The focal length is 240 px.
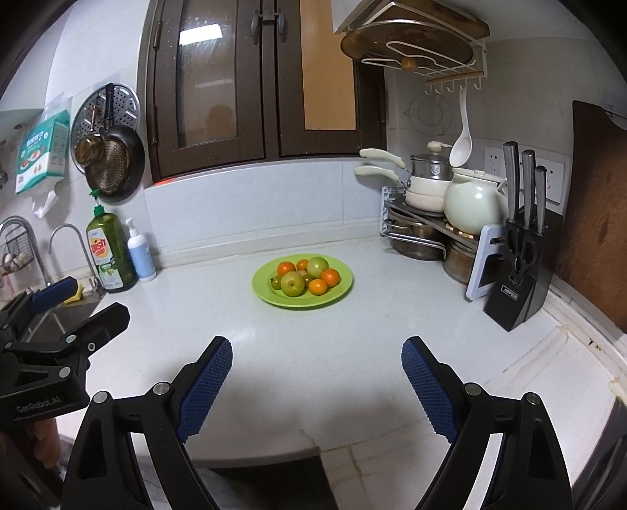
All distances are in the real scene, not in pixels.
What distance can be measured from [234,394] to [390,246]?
23.39 inches

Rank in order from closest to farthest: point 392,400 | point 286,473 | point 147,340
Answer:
point 286,473
point 392,400
point 147,340

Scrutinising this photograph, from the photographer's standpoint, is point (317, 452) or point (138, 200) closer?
point (317, 452)

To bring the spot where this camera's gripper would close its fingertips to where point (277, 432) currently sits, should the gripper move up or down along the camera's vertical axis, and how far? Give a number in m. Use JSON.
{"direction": "down", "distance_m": 0.160}

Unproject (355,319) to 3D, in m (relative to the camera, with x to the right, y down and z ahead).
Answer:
(0.069, 0.092, 0.427)

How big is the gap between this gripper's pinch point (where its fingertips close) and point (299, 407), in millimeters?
204

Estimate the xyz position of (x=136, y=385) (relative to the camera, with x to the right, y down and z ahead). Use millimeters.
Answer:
(-293, 188, 274)

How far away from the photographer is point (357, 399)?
282mm

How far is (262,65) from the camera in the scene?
51.3 centimetres

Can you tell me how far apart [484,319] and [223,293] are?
56.1 cm

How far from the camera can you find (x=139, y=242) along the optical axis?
1.700ft

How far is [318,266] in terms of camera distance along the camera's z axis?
521 mm

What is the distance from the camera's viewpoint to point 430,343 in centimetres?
35.9

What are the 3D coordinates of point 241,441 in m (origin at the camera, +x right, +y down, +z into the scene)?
(-0.092, 0.207, 0.226)

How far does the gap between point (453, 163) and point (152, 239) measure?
2.835 ft

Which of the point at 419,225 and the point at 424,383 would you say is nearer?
the point at 424,383

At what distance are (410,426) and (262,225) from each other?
2.029ft

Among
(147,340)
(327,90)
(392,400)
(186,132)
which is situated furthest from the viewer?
(327,90)

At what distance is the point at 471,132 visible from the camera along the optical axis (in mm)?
505

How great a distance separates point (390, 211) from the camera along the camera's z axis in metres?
0.657

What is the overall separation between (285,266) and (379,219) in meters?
0.397

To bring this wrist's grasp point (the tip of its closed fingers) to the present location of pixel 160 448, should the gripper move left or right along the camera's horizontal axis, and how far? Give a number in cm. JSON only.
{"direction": "left", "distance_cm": 4.6}

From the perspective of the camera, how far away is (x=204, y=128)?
57.8 centimetres

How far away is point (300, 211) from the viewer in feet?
2.287

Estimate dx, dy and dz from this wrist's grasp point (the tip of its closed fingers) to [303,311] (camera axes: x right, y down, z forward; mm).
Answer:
(-28, 44, 326)

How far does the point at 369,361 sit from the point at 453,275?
1.126ft

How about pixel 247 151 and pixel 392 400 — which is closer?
pixel 392 400
